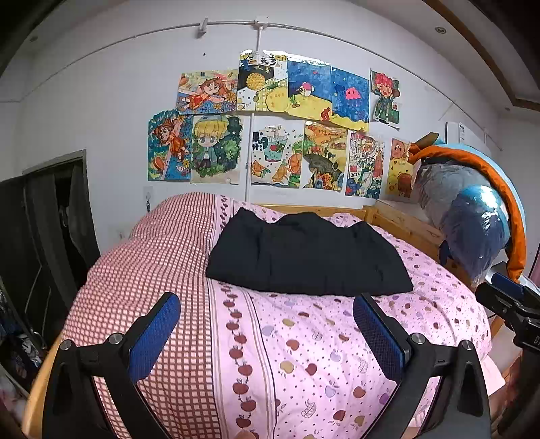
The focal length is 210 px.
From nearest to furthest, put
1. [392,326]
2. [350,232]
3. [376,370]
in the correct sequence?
[392,326] → [376,370] → [350,232]

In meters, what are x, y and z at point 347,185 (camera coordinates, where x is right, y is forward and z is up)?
(0.458, 1.098, 0.276)

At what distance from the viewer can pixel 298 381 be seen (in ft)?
0.706

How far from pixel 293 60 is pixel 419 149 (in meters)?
0.773

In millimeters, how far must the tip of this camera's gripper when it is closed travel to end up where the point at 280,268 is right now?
310

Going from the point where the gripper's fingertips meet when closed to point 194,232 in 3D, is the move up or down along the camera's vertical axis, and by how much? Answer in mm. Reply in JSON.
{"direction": "up", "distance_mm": 39}

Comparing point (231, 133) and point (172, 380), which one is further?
point (231, 133)

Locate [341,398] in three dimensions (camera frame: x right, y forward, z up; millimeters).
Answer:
(99, 201, -220)

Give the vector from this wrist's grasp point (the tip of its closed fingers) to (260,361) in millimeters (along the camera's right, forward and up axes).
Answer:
(-8, 102, -129)

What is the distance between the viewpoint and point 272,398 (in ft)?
0.633

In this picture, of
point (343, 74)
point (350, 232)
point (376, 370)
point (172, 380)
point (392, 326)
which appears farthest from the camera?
point (343, 74)

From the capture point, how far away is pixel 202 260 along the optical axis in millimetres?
458

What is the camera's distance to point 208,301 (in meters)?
0.323

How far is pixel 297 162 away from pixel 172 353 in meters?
1.002

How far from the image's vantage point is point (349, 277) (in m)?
0.440

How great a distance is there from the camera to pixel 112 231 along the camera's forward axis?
1035 millimetres

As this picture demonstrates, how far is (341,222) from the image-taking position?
87.3 centimetres

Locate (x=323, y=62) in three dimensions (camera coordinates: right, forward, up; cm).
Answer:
(30.9, 81.6, 93.5)

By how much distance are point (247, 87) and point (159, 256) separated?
89.3cm

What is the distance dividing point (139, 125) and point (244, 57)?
65.2 centimetres

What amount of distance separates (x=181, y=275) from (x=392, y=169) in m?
1.284

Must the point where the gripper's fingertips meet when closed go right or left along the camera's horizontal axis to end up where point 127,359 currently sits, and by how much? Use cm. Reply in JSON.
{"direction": "left", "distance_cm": 5.0}

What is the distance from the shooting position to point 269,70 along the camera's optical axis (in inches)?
31.99

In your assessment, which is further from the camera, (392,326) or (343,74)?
(343,74)

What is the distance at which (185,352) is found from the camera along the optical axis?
0.222 meters

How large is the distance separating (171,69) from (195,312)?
115.1cm

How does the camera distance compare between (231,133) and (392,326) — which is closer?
(392,326)
